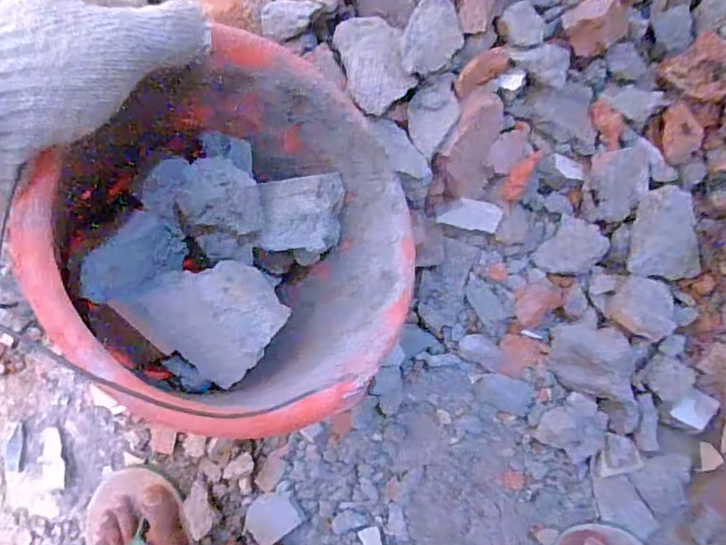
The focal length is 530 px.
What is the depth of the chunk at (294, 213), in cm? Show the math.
Edges: (258, 193), (344, 193)
True span ≈ 6.2 cm
Apparent span = 344 - 258 = 86 px
Distance = focal length × true span / apparent span = 530 × 6.2 / 86 = 38.2 cm
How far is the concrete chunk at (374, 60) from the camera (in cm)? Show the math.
Edges: (352, 17), (383, 113)
True span ≈ 7.7 cm
Apparent span = √((383 - 352)² + (113 - 17)²) = 101 px
Distance = focal length × true span / apparent span = 530 × 7.7 / 101 = 40.4 cm
